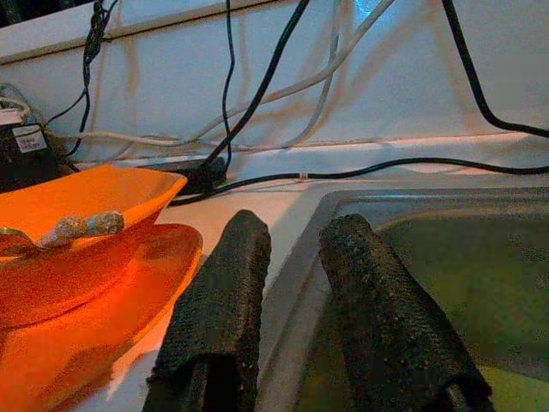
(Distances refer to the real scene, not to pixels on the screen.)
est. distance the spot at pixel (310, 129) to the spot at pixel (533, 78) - 20.7 centimetres
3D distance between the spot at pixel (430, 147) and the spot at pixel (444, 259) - 12.9 centimetres
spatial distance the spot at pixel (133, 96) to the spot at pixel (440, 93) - 36.3 centimetres
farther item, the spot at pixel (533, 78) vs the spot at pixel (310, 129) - the spot at pixel (310, 129)
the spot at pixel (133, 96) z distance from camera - 44.7 centimetres
